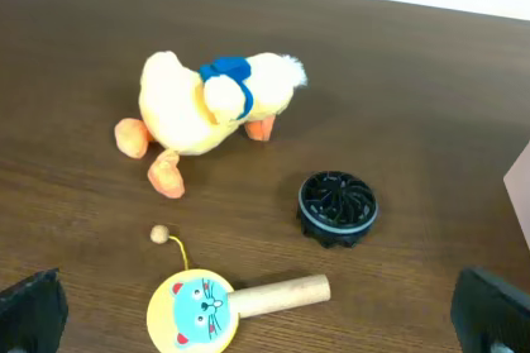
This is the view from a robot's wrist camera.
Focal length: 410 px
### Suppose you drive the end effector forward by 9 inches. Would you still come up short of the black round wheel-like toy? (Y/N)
N.

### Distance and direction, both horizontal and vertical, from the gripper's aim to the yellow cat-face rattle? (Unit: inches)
The move is 1.3 inches to the left and 4.1 inches down.

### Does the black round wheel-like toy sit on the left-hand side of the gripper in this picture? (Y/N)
N.

